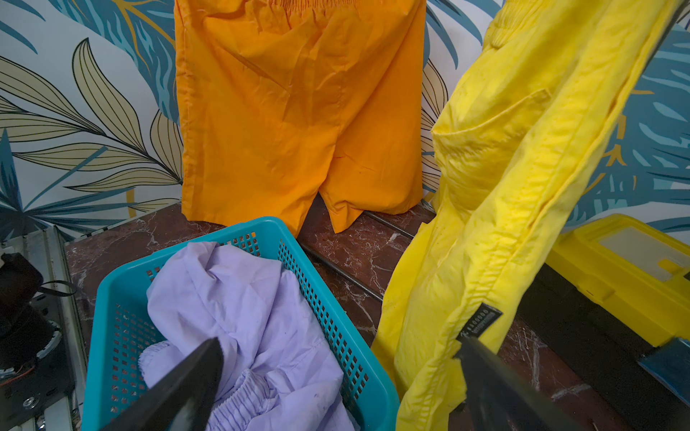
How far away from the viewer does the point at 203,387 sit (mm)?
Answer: 83 mm
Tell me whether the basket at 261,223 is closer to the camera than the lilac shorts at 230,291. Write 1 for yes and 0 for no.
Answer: 0
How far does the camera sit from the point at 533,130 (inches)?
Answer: 5.0 in
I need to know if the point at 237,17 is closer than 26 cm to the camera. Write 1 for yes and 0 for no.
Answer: 0
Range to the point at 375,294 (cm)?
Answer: 45.5 cm
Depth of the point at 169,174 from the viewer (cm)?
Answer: 67.2 cm
